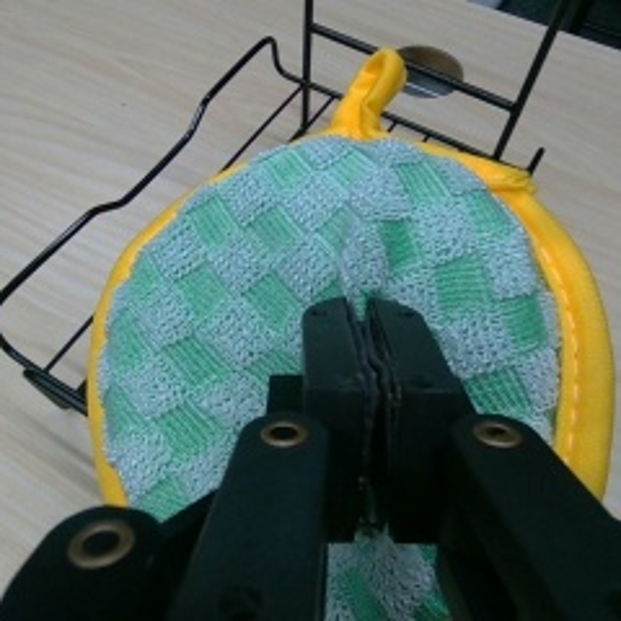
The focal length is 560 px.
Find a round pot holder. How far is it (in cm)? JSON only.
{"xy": [278, 298], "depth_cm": 12.9}
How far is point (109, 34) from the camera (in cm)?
36.8
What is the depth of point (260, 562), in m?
0.052
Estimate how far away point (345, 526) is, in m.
0.079
